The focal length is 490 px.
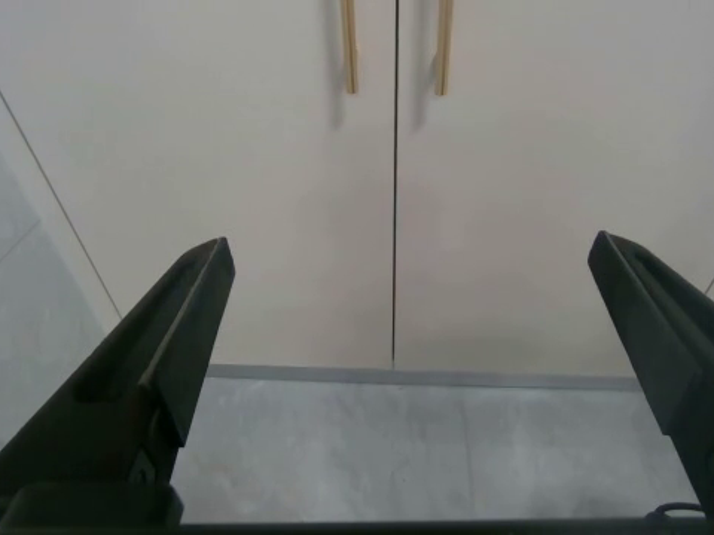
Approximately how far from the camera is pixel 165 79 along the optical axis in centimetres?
45.7

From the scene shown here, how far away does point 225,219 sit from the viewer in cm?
55.9

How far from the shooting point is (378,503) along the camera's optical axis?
68.6 cm

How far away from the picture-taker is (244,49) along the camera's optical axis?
0.431m

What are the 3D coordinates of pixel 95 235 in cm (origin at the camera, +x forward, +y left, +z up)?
(59.5, 32.1, 3.9)

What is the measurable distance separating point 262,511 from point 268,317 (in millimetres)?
288

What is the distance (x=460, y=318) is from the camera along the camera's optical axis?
2.090 ft

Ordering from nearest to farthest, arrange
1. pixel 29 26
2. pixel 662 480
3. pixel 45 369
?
pixel 29 26, pixel 45 369, pixel 662 480

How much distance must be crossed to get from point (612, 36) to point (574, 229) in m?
0.204

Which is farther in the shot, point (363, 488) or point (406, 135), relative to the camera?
point (363, 488)

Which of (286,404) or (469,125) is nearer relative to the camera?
(469,125)

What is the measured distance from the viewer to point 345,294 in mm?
624

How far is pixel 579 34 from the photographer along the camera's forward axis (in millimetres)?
394

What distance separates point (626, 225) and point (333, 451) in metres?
0.527

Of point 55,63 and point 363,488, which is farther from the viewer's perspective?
point 363,488

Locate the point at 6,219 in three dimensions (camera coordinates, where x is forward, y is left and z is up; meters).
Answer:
(0.543, 0.393, 0.054)

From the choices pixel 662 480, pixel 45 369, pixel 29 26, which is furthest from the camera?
pixel 662 480

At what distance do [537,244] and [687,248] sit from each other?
0.567ft

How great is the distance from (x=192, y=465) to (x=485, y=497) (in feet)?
1.469

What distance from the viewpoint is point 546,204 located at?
0.506 m

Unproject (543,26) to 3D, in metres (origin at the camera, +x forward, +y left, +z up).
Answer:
(0.393, -0.156, 0.203)

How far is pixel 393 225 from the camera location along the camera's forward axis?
1.786 ft

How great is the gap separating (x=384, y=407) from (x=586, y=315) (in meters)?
0.357
